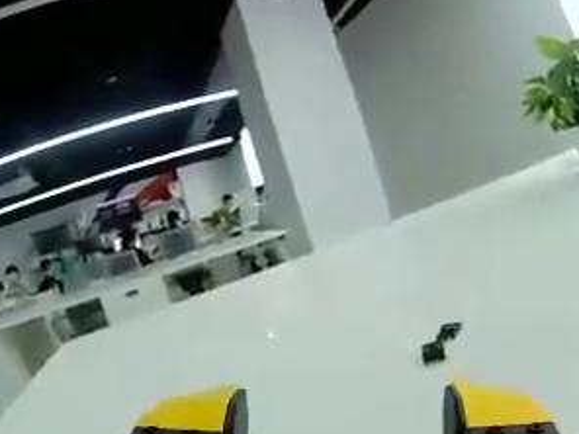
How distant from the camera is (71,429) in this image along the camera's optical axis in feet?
1.201

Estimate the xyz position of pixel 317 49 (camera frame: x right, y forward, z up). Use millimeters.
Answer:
(215, 3200, 1368)

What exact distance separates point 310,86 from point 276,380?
3.016 m

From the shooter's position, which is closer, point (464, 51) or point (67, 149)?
point (464, 51)

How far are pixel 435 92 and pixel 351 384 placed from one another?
3.180 meters

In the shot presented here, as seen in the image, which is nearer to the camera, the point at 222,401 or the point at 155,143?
the point at 222,401

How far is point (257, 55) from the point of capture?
3.038 meters

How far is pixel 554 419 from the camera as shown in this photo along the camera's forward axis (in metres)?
0.185

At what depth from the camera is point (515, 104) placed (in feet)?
7.951

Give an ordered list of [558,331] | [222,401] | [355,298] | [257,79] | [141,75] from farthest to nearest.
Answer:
[141,75]
[257,79]
[355,298]
[558,331]
[222,401]

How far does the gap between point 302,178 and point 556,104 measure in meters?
2.300

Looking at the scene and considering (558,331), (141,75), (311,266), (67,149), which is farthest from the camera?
(67,149)

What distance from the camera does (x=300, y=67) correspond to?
3139 mm

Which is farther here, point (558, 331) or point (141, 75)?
point (141, 75)

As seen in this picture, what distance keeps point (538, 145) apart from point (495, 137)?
1.211ft

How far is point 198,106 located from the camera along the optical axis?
4875 mm

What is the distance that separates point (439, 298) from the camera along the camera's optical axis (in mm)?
468

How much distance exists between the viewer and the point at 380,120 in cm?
382.3

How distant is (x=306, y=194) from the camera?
3.101 m

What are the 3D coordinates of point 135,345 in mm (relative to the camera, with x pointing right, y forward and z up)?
(-276, 680, -228)

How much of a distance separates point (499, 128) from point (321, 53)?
1.542 m

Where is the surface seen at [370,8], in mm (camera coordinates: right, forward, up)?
(728, 3470, 1946)

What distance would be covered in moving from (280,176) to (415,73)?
143.0 centimetres
